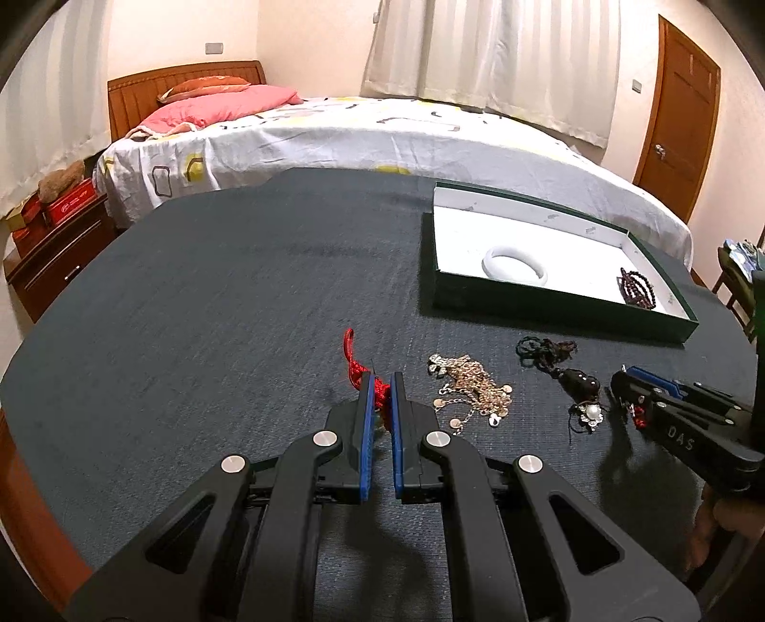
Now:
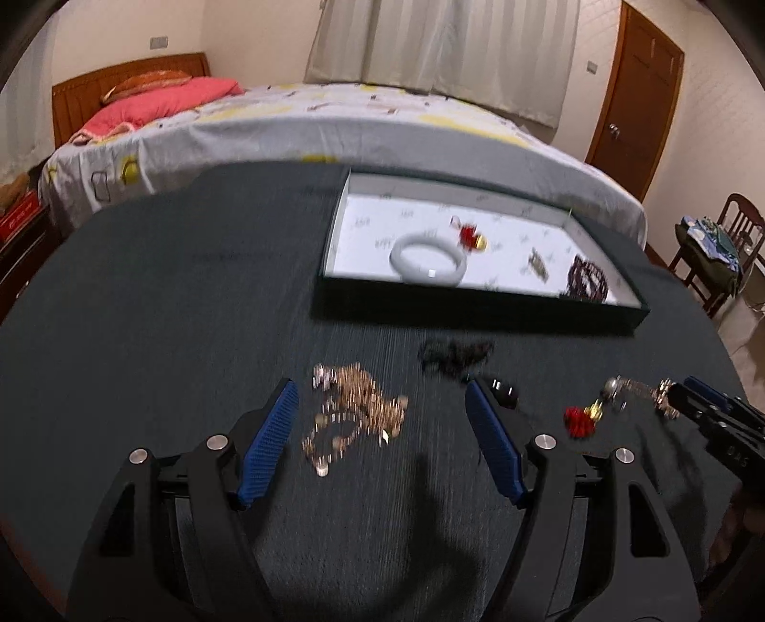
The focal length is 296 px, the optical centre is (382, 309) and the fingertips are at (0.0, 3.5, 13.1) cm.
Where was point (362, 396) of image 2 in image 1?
[474, 382]
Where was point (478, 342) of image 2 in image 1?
[564, 341]
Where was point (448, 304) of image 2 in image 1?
[539, 306]
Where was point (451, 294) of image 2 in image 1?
[545, 296]
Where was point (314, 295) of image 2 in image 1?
[420, 292]
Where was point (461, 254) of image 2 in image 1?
[542, 265]
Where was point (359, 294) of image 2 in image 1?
[467, 293]
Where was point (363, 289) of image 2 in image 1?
[471, 288]
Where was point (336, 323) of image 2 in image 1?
[443, 318]
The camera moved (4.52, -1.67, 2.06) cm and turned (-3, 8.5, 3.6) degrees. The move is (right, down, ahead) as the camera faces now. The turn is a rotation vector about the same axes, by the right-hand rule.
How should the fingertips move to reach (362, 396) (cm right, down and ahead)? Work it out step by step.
Same point in image 1: (474, 382)
Lens distortion: too large to triangulate
Depth by eye ≈ 16.5 cm
Right of the camera ≈ -1.2 cm
Down from the camera ≈ 5.0 cm
Offset = (right, down, depth) − fingertips = (-1.2, 5.0, 16.5) − (0.0, 3.5, 13.1) = (-1.2, 1.5, 3.4) cm
Between the fingers? no
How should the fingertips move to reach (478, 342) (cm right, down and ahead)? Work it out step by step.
Same point in image 1: (564, 341)
Lens distortion: too large to triangulate
Depth by eye ≈ 19.7 cm
Right of the camera ≈ 6.7 cm
Down from the camera ≈ 2.3 cm
Offset = (right, down, depth) − fingertips = (6.7, 2.3, 19.7) − (0.0, 3.5, 13.1) = (6.7, -1.2, 6.6) cm
Between the fingers? no
